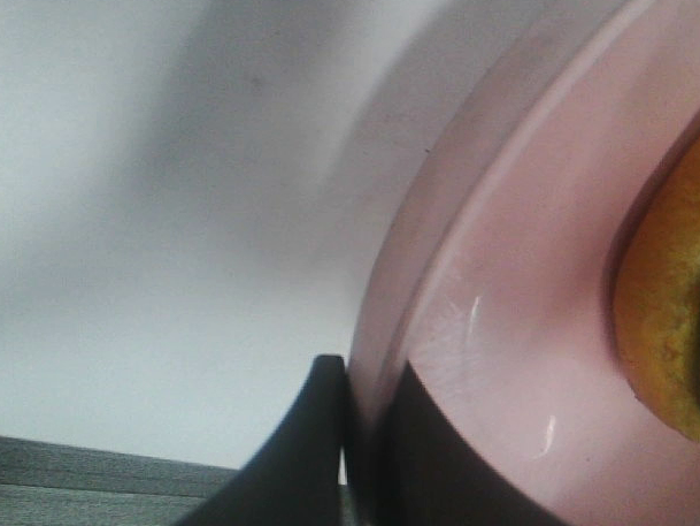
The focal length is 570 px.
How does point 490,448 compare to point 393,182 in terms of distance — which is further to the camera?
point 393,182

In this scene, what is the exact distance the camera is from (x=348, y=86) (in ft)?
0.488

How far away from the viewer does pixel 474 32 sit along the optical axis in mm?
158

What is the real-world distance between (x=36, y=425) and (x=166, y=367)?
0.034m

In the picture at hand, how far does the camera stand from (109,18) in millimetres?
118

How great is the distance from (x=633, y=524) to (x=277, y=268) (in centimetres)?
11.6

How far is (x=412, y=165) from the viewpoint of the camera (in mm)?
169

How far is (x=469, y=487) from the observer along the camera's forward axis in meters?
0.073

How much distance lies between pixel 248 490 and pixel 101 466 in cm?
12.0

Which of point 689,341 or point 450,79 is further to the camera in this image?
point 450,79

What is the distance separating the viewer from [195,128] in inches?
5.36

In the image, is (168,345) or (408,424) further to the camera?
(168,345)

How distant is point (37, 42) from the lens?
115 millimetres

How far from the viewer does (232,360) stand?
6.76 inches

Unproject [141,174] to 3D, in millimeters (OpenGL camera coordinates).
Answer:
(-49, 21, -135)

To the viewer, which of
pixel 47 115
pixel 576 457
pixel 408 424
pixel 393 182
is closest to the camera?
pixel 408 424

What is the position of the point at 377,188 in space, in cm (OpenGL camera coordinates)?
(0.8, 2.2, -16.7)

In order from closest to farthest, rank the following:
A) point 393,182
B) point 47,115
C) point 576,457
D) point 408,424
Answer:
point 408,424 < point 47,115 < point 576,457 < point 393,182

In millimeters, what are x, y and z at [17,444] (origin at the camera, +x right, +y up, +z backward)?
(-88, -48, -155)

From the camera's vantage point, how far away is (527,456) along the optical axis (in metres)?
0.136

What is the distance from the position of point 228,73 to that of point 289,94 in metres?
0.016

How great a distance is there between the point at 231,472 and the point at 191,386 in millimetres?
42

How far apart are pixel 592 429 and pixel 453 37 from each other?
10.8 centimetres
